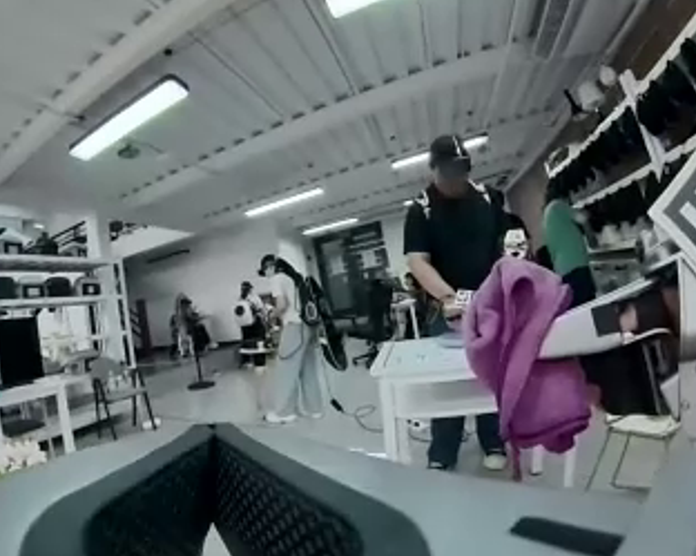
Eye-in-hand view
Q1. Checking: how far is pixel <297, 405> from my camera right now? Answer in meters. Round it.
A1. 3.25 meters

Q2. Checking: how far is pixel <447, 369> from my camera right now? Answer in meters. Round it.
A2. 1.33 meters

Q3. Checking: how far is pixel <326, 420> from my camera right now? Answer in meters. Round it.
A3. 3.04 meters

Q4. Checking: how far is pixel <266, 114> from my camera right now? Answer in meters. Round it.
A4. 3.13 meters

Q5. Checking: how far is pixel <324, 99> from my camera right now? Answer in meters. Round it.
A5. 3.17 meters

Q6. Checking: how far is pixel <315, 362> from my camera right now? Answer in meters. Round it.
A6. 3.26 meters

